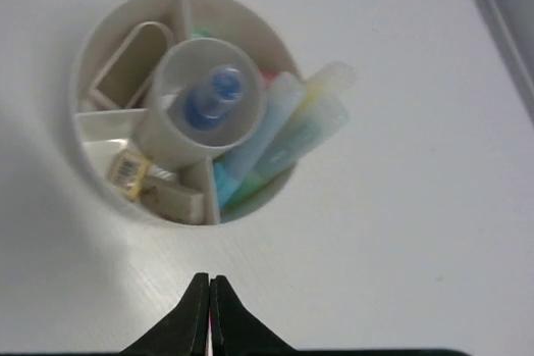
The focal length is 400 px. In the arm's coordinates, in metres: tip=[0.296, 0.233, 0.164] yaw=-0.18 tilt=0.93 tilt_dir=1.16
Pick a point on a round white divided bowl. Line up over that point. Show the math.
Round white divided bowl: pixel (196, 13)
Going straight down, the gripper lands at: (145, 261)
Offset right in the image ~ 0.023 m
Offset up in the image ~ 0.165 m
Image right, in the arm's axes = (cos(yaw), sin(yaw)) = (cos(-0.18), sin(-0.18)) = (0.984, -0.179)
Image up, in the arm's axes = (-sin(yaw), cos(yaw)) = (0.179, 0.984)
Move = offset right * image right + offset up * image up = 0.023 * (0.984, -0.179) + 0.165 * (0.179, 0.984) = (0.052, 0.158) m
Target = tip + move = (0.296, 0.233) + (0.052, 0.158) = (0.348, 0.391) m
Distance to move = sqrt(0.052**2 + 0.158**2) = 0.166 m
Lined up already (within 0.02 m)? 0.166 >= 0.02, so no
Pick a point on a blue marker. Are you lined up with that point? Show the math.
Blue marker: pixel (286, 92)
Going straight down, the gripper lands at: (145, 261)
Offset right in the image ~ 0.062 m
Offset up in the image ~ 0.098 m
Image right, in the arm's axes = (cos(yaw), sin(yaw)) = (cos(-0.18), sin(-0.18)) = (0.984, -0.179)
Image up, in the arm's axes = (-sin(yaw), cos(yaw)) = (0.179, 0.984)
Move = offset right * image right + offset up * image up = 0.062 * (0.984, -0.179) + 0.098 * (0.179, 0.984) = (0.079, 0.085) m
Target = tip + move = (0.296, 0.233) + (0.079, 0.085) = (0.375, 0.318) m
Distance to move = sqrt(0.079**2 + 0.085**2) = 0.116 m
Lined up (within 0.02 m)? 0.116 >= 0.02, so no
